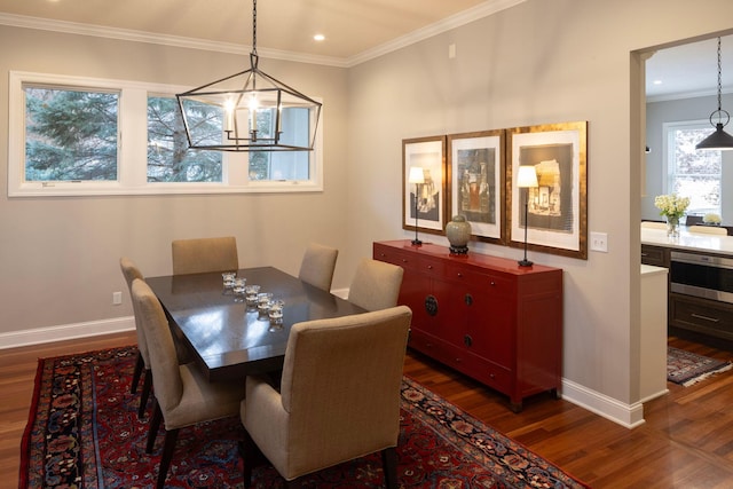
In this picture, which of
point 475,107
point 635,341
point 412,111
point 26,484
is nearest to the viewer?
point 26,484

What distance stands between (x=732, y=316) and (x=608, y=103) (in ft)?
8.21

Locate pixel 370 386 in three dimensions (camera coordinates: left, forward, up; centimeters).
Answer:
(-2, 210, -58)

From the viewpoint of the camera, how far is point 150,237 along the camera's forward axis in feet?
16.6

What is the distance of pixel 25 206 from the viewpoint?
4559mm

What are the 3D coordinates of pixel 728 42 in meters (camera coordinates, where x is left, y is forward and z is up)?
(-3.67, 5.23, 2.04)

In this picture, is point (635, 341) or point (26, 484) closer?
point (26, 484)

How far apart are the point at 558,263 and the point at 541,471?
4.71 ft

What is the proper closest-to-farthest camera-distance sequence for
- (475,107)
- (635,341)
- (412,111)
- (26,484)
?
(26,484) < (635,341) < (475,107) < (412,111)

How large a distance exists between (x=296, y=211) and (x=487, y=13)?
9.44 feet

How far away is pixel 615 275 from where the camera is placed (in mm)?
3166

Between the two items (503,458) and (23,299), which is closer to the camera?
(503,458)

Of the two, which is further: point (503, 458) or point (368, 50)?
point (368, 50)

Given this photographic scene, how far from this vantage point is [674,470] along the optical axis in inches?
104

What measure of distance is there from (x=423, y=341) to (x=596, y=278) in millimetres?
1463

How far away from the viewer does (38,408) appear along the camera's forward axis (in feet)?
10.9

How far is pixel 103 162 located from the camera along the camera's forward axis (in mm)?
4934

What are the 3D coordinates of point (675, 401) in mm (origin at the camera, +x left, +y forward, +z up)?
(-2082, 3482, -1058)

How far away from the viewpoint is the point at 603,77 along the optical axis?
3182 millimetres

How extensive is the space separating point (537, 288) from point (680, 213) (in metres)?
2.87

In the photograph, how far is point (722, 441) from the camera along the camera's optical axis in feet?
9.61

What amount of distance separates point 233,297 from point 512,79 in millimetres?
2529

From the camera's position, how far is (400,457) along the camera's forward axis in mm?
2756
